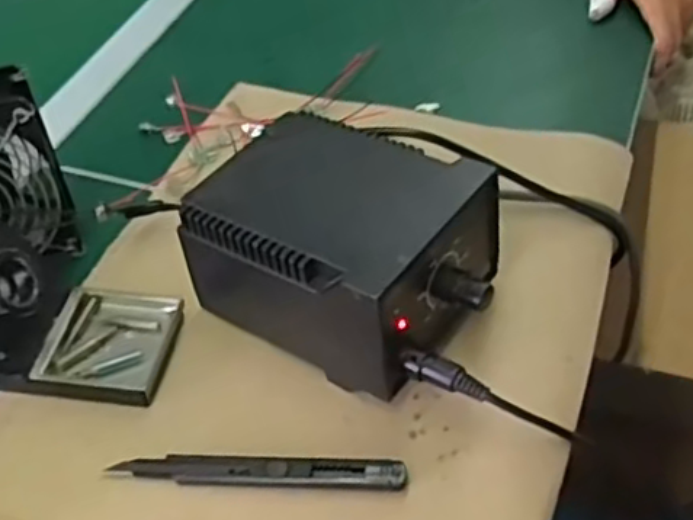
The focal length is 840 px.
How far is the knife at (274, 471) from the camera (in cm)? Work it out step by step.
Edges: (107, 468), (408, 475)
Physical size across the view ≈ 15.2 cm
Size in pixels = sqrt((408 - 107)^2 + (475 - 468)^2) = 301 px
Distance = focal length * physical size / size in pixels = 840 * 15.2 / 301 = 42.4 cm
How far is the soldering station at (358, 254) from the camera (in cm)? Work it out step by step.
Edges: (180, 209), (490, 299)
Physical size across the view ≈ 18.0 cm
Size in pixels = sqrt((490 - 180)^2 + (299 - 209)^2) = 323 px
Distance = focal length * physical size / size in pixels = 840 * 18.0 / 323 = 46.8 cm
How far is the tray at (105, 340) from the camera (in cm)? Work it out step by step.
Edges: (45, 339), (172, 353)
Physical size across the view ≈ 7.3 cm
Size in pixels = sqrt((172 - 45)^2 + (353 - 339)^2) = 128 px
Distance = focal length * physical size / size in pixels = 840 * 7.3 / 128 = 47.9 cm
